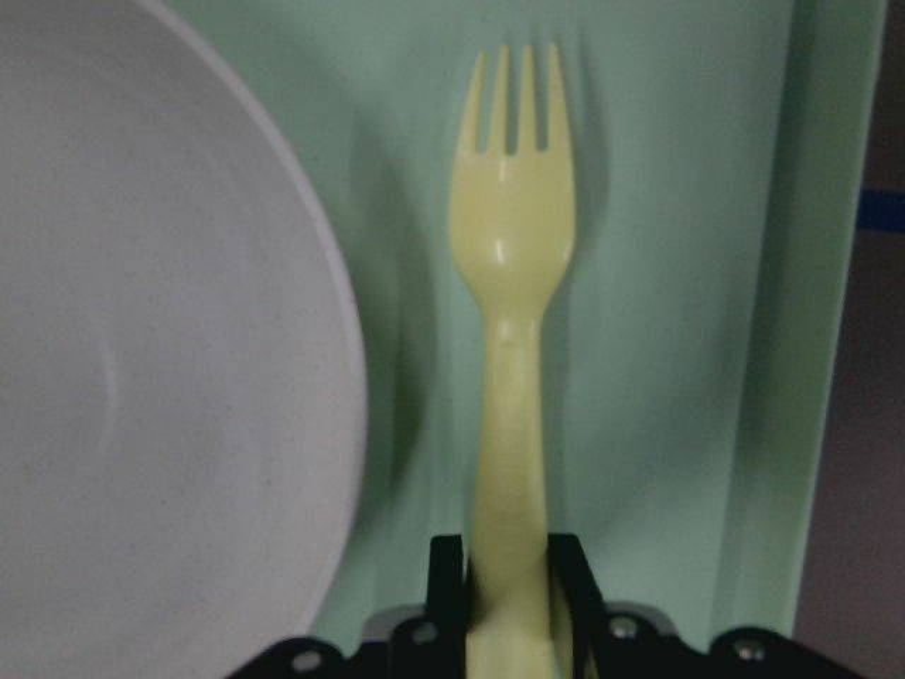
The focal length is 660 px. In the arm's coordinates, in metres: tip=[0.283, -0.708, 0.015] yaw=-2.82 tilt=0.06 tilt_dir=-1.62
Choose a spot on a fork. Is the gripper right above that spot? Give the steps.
Fork: pixel (511, 198)
Where the gripper would land: (504, 578)
Gap right in the image ~ 0.002 m
Gap up in the image ~ 0.090 m
Image right, in the arm's axes = (cos(yaw), sin(yaw)) = (cos(-2.82), sin(-2.82)) = (-0.949, -0.316)
Image up, in the arm's axes = (-sin(yaw), cos(yaw)) = (0.316, -0.949)
Move = gap right * image right + gap up * image up = 0.002 * (-0.949, -0.316) + 0.090 * (0.316, -0.949) = (0.027, -0.086) m
New position = tip + move = (0.283, -0.708) + (0.027, -0.086) = (0.310, -0.794) m
Length of the move = sqrt(0.027**2 + (-0.086)**2) = 0.090 m
Lined up (within 0.02 m)? 0.090 >= 0.02, so no
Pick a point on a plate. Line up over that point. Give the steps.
Plate: pixel (184, 357)
Where the gripper would land: (504, 578)
Gap right in the image ~ -0.076 m
Gap up in the image ~ 0.056 m
Image right, in the arm's axes = (cos(yaw), sin(yaw)) = (cos(-2.82), sin(-2.82)) = (-0.949, -0.316)
Image up, in the arm's axes = (-sin(yaw), cos(yaw)) = (0.316, -0.949)
Move = gap right * image right + gap up * image up = -0.076 * (-0.949, -0.316) + 0.056 * (0.316, -0.949) = (0.090, -0.029) m
New position = tip + move = (0.283, -0.708) + (0.090, -0.029) = (0.373, -0.737) m
Length of the move = sqrt(0.090**2 + (-0.029)**2) = 0.095 m
Lined up before moving (within 0.02 m)? 0.095 >= 0.02, so no
